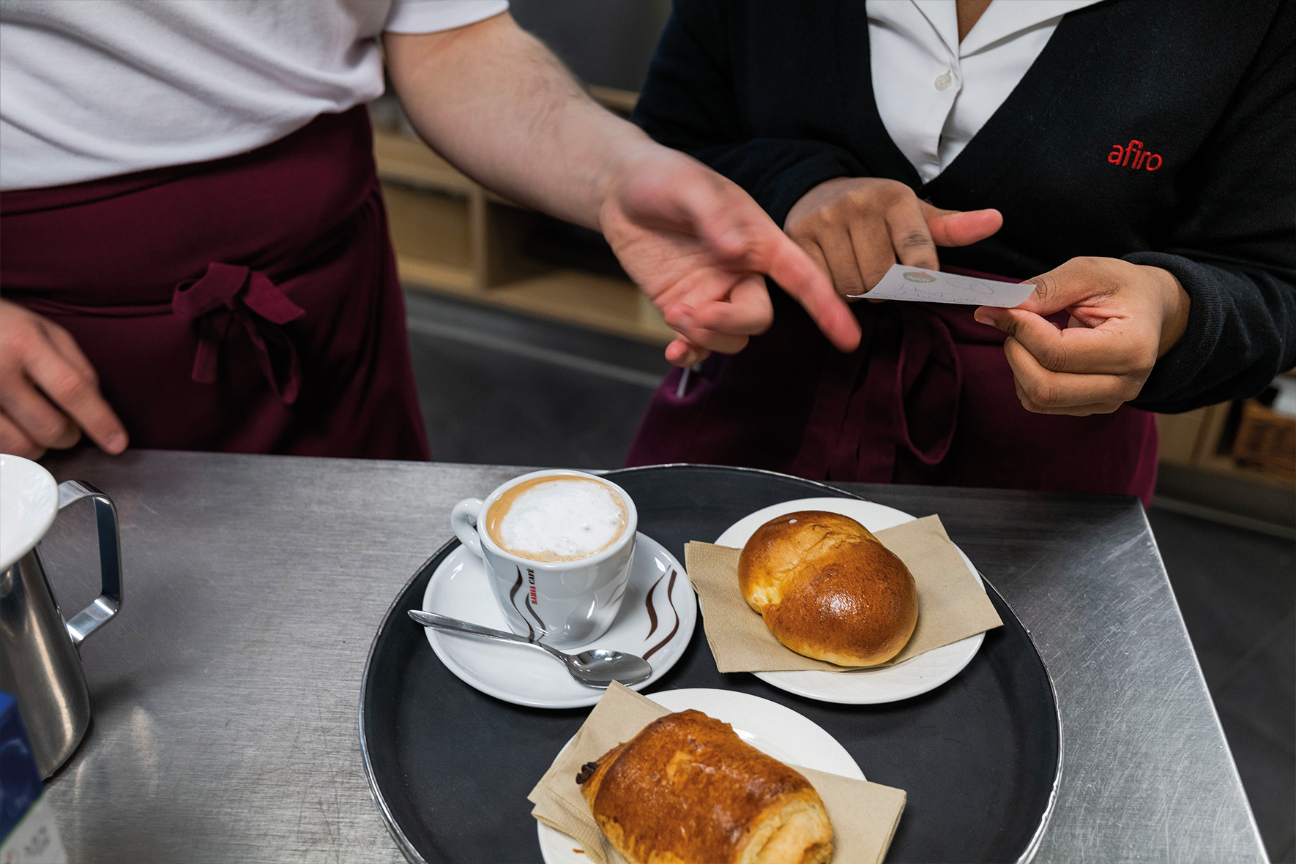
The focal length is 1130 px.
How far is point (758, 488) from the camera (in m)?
0.731
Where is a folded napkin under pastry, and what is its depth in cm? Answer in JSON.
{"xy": [907, 542], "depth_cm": 66.8}
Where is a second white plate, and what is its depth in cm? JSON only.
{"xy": [861, 679], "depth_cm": 58.6}
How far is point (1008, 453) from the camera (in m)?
0.830
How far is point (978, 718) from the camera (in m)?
0.571
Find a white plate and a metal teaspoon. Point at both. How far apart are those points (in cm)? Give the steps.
White plate: at (542, 670), depth ~ 58.8 cm
Metal teaspoon: at (575, 663), depth ~ 58.0 cm
Offset in the image plane ~ 1.9 cm
Depth offset = 58.8 - 58.0 = 0.8 cm
Straight-line distance = sqrt(offset in the image plane**2 + depth offset**2) = sqrt(1.9**2 + 0.8**2) = 2.1 cm
